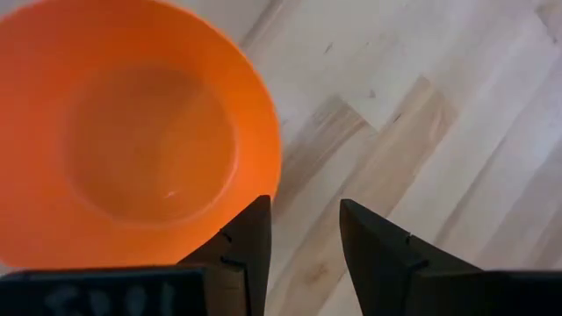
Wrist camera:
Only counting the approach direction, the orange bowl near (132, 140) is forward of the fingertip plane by 0.050 metres.
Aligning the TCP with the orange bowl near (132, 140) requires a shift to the left.
